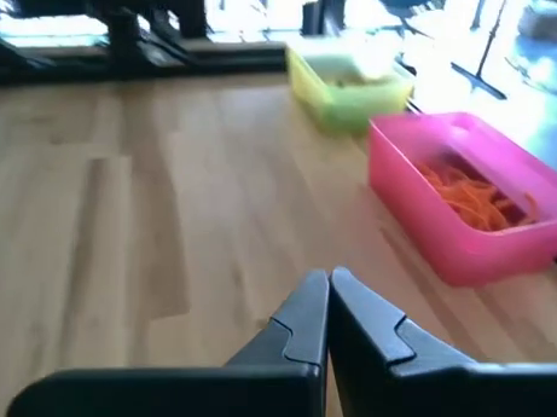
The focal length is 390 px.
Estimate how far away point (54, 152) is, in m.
0.43
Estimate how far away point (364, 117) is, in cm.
49.1
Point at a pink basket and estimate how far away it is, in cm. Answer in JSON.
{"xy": [473, 255], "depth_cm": 28.7}
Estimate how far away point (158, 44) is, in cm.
60.3
